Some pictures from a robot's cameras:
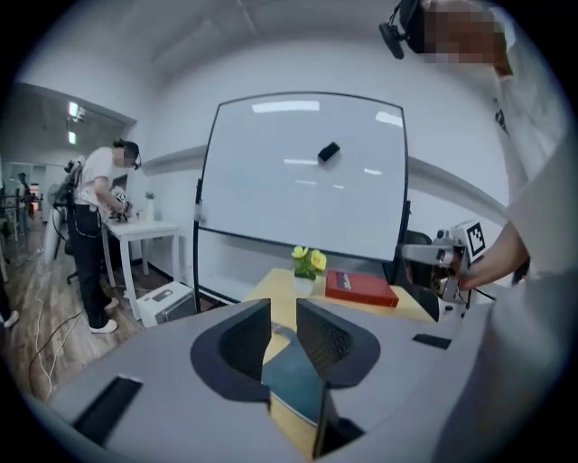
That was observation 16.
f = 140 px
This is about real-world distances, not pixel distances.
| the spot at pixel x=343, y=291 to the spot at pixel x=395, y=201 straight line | 528 mm. |
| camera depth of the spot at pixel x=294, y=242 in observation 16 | 703 mm. |
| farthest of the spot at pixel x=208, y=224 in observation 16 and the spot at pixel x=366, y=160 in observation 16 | The spot at pixel x=208, y=224 in observation 16. |
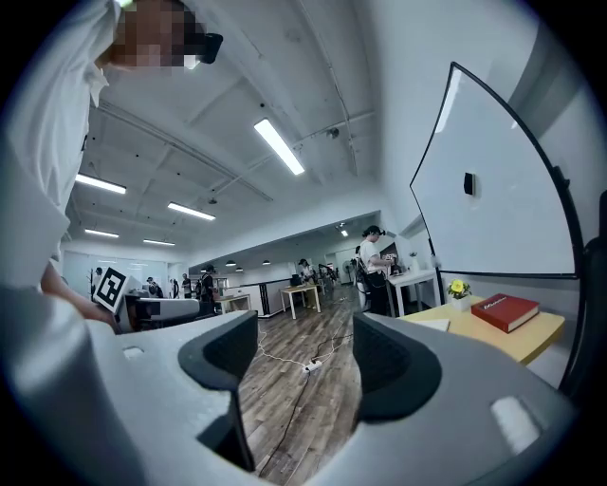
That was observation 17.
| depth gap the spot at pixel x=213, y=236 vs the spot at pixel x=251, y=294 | 1252 mm. |
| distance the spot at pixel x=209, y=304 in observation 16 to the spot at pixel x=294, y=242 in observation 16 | 1296 mm. |
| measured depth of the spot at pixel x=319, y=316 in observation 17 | 3329 mm. |
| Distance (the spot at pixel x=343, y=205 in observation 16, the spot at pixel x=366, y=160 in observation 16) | 266 mm. |
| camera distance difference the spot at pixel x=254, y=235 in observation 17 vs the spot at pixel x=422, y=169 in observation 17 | 3532 mm. |
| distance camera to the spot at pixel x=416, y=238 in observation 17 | 2149 mm. |
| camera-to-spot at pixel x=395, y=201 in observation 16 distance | 579 mm. |
